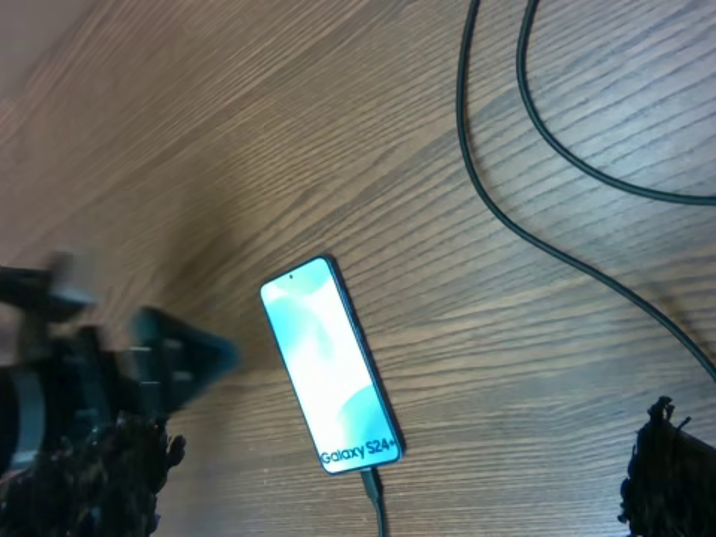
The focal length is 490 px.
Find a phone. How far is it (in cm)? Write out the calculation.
Location: (345, 409)
Endpoints: (294, 268), (366, 467)
Size in pixels = sqrt((366 - 294)^2 + (467 - 268)^2) = 212 px
Actual size: about 15.8 cm
Depth = focal length * actual size / size in pixels = 490 * 15.8 / 212 = 36.5 cm
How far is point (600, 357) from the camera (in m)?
0.286
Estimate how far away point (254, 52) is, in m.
0.379
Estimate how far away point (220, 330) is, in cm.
42.2
